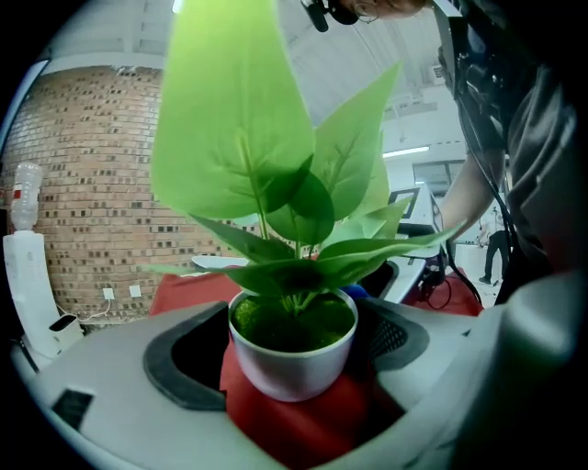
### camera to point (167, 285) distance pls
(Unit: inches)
10.1

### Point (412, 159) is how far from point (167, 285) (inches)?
209.1

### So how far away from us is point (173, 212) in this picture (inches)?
38.2

